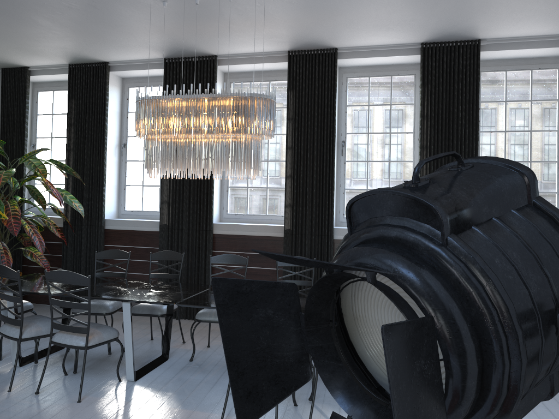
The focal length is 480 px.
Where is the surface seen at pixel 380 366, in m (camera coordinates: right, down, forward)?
(0.15, 0.25, 0.69)

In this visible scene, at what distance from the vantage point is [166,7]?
4.56 meters

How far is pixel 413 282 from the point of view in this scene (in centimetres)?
53

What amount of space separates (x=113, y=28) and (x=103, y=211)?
2426mm

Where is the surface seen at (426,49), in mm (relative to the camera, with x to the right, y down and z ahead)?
(1626, -1556, 5346)

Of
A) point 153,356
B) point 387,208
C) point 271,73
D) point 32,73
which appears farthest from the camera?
point 32,73

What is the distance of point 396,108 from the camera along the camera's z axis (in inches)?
231

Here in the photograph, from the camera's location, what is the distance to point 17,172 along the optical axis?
6792 millimetres

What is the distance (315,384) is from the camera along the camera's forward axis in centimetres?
325

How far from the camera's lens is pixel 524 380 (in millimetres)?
523

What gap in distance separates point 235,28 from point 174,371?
11.2ft

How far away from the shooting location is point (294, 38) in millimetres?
5335

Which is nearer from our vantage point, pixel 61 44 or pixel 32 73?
pixel 61 44

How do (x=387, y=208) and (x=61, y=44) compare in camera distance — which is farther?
(x=61, y=44)

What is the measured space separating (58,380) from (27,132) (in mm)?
4076

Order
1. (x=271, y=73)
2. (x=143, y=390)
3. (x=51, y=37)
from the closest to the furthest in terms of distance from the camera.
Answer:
(x=143, y=390), (x=51, y=37), (x=271, y=73)

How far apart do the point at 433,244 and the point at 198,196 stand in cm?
560

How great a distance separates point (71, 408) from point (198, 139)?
220 cm

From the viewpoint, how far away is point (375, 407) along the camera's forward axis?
609 mm

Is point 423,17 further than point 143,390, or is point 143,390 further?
point 423,17

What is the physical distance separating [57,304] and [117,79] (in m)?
3.95

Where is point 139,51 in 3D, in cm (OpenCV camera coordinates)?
(-172, -171, 593)

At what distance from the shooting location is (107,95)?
6430 mm
